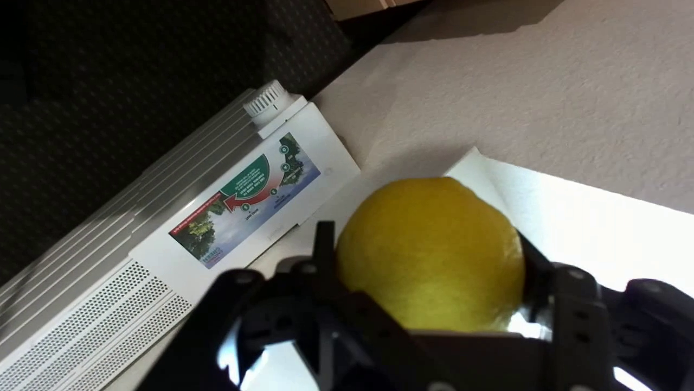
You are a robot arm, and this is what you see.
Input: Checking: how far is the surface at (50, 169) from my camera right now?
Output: 971 millimeters
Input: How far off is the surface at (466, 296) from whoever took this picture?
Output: 122 millimeters
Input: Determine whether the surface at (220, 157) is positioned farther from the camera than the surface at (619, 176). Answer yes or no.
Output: yes
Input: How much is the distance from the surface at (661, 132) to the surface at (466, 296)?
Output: 311 millimeters
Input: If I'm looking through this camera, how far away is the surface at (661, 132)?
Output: 325 millimeters
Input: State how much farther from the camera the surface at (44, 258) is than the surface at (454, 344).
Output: 732 millimeters
